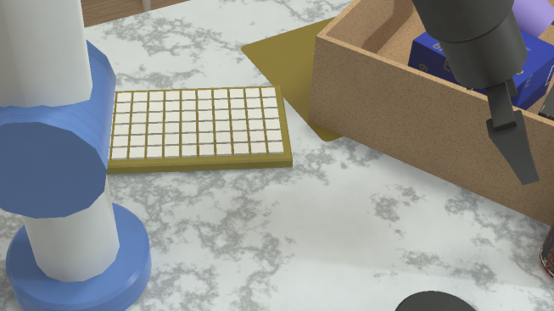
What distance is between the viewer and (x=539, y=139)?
0.71 m

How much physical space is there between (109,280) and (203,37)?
431 millimetres

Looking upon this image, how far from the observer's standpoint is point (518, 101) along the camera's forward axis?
85.2 centimetres

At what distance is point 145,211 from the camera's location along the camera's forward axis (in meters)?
0.76

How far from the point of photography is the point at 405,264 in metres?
0.73

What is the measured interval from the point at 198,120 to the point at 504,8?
0.41 meters

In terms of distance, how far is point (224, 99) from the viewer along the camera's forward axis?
0.87 m

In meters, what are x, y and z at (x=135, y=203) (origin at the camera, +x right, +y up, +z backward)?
(-0.149, -0.051, -0.769)

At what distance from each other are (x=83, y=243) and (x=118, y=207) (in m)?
0.10

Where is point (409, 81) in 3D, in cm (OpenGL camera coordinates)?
(13.4, 7.5, -75.8)

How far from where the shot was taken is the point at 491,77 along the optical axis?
553mm

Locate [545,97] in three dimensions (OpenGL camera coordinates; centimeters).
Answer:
(32.4, 7.1, -91.4)

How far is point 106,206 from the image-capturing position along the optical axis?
0.63 meters

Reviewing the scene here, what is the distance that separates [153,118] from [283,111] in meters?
0.15

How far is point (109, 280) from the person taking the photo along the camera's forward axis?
25.78 inches

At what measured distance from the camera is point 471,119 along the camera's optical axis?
744 mm

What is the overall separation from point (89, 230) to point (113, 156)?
0.19 metres
